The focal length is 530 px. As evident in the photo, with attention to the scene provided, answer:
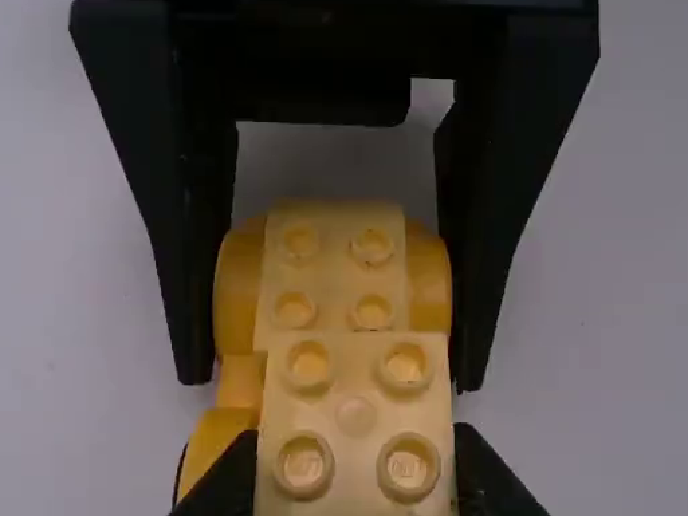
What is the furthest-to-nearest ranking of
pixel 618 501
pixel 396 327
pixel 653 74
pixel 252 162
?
pixel 653 74 > pixel 252 162 > pixel 618 501 > pixel 396 327

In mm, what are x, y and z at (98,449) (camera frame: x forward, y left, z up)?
(130, 61, -48)

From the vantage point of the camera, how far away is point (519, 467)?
131 millimetres

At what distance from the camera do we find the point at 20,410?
0.442 feet

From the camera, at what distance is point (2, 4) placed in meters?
0.223

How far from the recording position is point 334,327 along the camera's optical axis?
10.6 centimetres

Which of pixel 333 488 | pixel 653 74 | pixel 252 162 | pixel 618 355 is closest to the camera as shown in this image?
pixel 333 488

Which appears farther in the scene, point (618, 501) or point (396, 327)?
point (618, 501)

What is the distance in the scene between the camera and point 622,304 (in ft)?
0.513

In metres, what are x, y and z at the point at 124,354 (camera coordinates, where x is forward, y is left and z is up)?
(0.144, 0.060, -0.026)

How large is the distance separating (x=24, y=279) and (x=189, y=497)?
11.7 cm

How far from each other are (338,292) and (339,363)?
0.83 inches

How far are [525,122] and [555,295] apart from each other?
76 millimetres

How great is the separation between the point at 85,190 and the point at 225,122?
0.231 feet

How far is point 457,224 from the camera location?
0.400 feet

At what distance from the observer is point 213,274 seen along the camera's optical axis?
0.396 feet

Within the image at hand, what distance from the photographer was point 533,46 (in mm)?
94

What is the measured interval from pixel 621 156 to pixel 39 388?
0.662ft

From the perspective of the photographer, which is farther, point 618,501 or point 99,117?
point 99,117

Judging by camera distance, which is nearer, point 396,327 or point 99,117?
point 396,327

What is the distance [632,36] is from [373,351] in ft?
0.702

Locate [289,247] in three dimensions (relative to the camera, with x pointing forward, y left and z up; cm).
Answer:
(11.6, 1.2, 0.2)

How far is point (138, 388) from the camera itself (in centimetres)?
13.9
